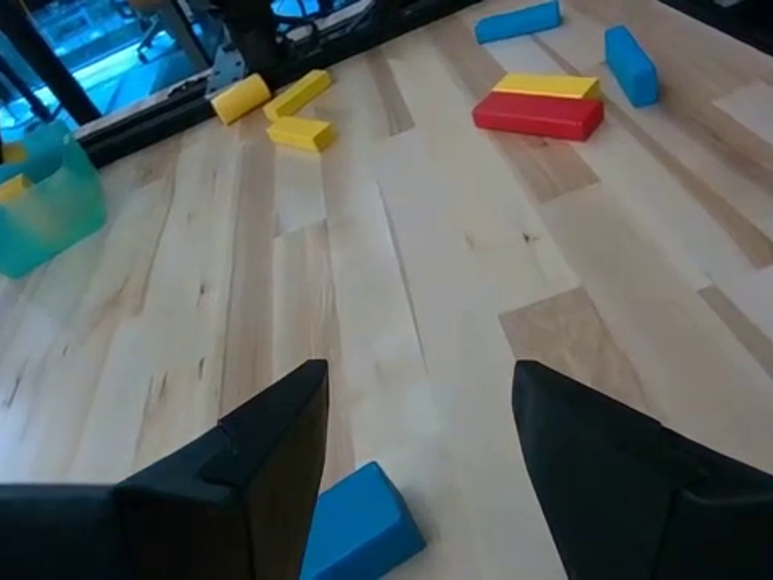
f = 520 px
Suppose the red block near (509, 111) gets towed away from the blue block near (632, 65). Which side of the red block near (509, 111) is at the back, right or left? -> Right.
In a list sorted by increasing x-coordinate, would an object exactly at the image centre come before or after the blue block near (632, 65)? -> Before.
